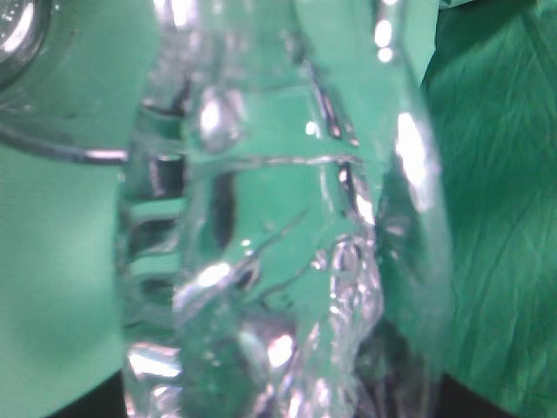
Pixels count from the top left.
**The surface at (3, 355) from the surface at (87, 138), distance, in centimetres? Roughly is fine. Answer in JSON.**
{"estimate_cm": 7}

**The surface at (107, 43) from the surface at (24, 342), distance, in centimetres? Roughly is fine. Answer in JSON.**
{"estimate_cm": 11}

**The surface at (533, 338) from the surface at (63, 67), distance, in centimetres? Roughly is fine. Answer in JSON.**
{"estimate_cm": 40}

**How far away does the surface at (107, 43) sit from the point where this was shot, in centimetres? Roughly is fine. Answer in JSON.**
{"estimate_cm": 16}

